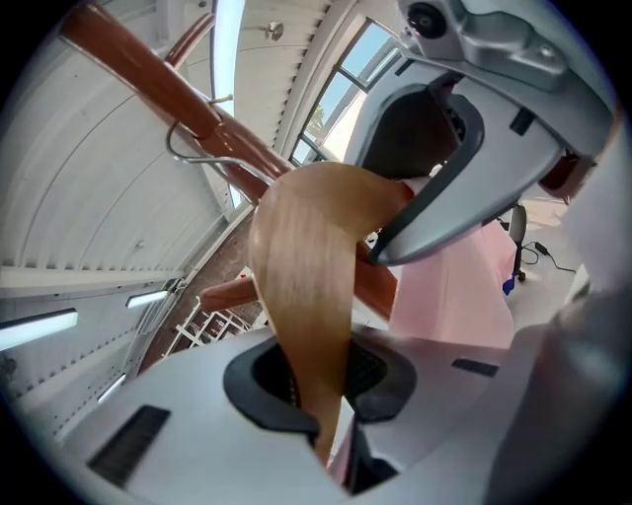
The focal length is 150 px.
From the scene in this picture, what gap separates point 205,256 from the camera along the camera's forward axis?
324.9cm

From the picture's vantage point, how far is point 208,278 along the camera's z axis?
3237 millimetres

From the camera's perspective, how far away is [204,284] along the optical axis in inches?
125.06

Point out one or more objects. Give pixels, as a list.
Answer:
- rack branch [162, 84]
- metal hook [198, 158]

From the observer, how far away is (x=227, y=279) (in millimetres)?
3398

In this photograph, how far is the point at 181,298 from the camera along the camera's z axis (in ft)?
9.42

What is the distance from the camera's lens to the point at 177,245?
2.37 metres
